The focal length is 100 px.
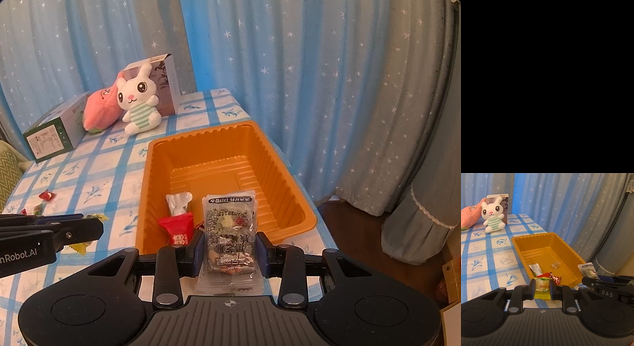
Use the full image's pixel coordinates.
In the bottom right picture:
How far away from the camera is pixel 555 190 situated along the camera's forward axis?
66.5 centimetres

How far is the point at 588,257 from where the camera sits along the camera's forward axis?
1.329 m

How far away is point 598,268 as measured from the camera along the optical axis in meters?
1.182

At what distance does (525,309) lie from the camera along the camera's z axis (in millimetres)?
60

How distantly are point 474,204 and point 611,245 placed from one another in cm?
143.4

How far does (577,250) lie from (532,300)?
1158 millimetres

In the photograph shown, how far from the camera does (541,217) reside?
0.828m

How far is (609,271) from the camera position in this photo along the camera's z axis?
1094 mm

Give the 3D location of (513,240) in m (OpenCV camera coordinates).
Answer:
(-0.129, -0.073, 0.358)

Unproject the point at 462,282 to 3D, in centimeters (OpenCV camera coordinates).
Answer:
(-28.4, 8.2, 23.8)

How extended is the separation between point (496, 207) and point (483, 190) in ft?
1.300

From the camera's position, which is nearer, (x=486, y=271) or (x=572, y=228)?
(x=486, y=271)

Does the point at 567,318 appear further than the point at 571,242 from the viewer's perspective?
No

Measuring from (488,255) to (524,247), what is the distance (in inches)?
6.26

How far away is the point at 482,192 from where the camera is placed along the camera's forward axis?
0.530 metres

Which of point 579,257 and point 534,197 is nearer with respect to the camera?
point 579,257

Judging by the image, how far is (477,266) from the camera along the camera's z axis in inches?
11.88
